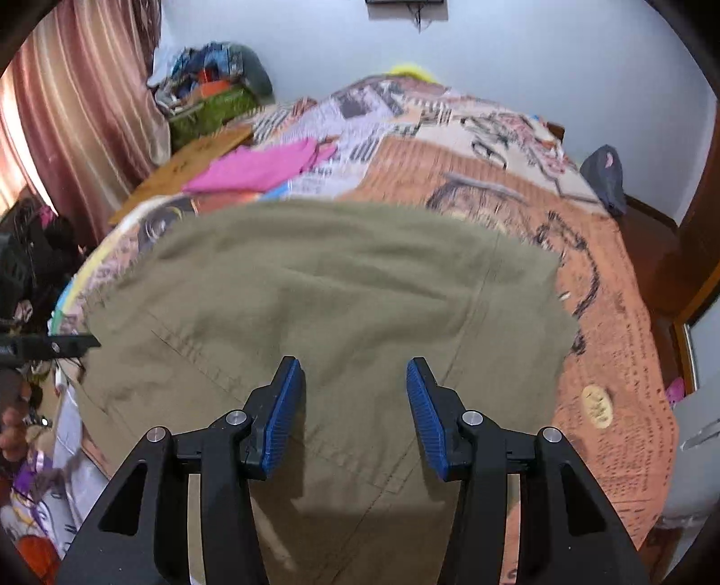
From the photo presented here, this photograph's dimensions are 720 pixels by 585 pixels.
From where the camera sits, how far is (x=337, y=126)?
0.560 metres

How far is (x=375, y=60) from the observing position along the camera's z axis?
112.2 centimetres

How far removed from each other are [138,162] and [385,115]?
1.620m

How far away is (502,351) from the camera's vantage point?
0.133 meters

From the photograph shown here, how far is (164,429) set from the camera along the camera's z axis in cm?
6.4

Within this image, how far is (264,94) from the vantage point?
1.403 meters

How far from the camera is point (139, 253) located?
0.316m

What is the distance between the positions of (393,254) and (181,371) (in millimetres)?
143

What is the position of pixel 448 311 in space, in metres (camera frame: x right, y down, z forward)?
(0.053, 0.007, 0.148)

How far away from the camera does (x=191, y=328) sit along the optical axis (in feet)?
0.456

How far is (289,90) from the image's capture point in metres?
1.390

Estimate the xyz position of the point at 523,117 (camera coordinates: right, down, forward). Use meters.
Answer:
(0.402, -0.425, 0.454)

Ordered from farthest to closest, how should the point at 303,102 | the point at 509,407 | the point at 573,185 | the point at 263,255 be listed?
the point at 303,102, the point at 573,185, the point at 263,255, the point at 509,407

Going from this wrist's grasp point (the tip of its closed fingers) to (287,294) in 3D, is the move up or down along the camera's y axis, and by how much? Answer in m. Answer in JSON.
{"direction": "up", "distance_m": 0.039}

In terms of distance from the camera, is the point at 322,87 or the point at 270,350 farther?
the point at 322,87

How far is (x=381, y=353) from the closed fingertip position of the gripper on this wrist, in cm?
1.7

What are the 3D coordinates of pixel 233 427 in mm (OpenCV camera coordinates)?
(-34, 37, 69)

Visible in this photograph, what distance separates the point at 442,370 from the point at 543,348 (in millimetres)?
69

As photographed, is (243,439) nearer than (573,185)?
Yes

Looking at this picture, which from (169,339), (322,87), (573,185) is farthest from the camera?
(322,87)

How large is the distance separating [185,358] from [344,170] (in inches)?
12.12

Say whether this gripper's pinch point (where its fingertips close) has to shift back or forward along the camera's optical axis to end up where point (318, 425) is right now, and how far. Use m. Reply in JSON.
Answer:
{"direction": "back", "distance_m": 0.019}

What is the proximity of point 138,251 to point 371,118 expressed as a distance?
0.564m

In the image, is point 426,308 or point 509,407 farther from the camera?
point 426,308

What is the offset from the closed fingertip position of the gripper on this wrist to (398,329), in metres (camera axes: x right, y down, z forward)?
(0.023, -0.021, 0.010)

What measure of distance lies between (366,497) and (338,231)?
0.155 m

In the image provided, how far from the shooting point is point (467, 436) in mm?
69
